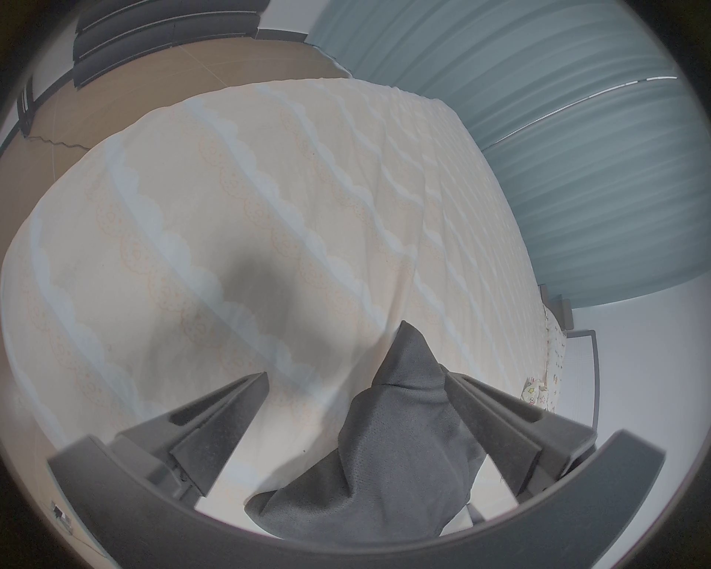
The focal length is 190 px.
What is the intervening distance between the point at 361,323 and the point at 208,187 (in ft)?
0.479

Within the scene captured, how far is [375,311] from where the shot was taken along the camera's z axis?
6.34 inches

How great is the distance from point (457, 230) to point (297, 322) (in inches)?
11.80

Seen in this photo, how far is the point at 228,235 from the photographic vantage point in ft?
0.344

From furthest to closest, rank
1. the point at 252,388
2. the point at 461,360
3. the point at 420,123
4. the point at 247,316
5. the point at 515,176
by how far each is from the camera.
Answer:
the point at 515,176, the point at 420,123, the point at 461,360, the point at 247,316, the point at 252,388

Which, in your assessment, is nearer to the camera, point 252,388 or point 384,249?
point 252,388

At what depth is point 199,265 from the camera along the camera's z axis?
9.3 centimetres

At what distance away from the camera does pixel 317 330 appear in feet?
0.422

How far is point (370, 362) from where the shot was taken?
147mm

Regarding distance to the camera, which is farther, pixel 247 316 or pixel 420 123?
pixel 420 123

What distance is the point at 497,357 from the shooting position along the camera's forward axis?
1.048 ft

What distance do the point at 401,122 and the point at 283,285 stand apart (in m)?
0.357

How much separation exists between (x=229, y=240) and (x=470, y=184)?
562 mm

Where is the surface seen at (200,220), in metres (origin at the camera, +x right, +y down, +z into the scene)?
(-0.093, -0.039, 0.095)

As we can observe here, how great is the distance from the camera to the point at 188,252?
8.9cm

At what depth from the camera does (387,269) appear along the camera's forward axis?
0.583 feet

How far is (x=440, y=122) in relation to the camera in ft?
1.515

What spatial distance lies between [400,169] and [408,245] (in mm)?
113

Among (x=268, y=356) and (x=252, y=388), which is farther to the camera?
(x=268, y=356)

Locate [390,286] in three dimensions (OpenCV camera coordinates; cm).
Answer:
(3.4, 0.2, 17.6)

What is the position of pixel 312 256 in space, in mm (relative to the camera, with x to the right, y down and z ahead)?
(-30, -20, 137)

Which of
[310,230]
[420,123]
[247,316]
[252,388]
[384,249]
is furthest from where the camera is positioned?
[420,123]

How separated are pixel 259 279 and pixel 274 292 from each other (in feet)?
0.042
